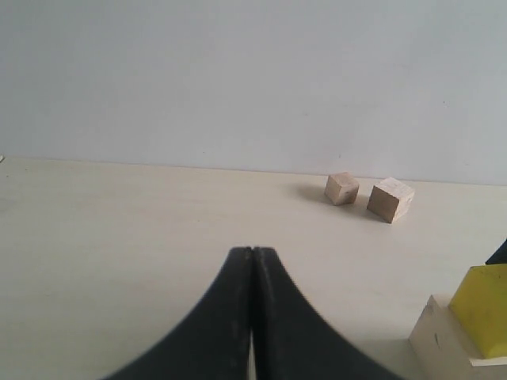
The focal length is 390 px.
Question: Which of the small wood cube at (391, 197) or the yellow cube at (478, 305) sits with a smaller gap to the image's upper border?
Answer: the small wood cube

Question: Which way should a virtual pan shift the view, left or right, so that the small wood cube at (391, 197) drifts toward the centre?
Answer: right

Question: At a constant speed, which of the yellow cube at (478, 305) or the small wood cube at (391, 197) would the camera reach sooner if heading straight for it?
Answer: the yellow cube

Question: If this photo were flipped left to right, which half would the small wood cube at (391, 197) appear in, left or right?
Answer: left

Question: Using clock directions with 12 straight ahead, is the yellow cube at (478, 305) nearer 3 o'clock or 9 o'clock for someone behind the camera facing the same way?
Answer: 3 o'clock

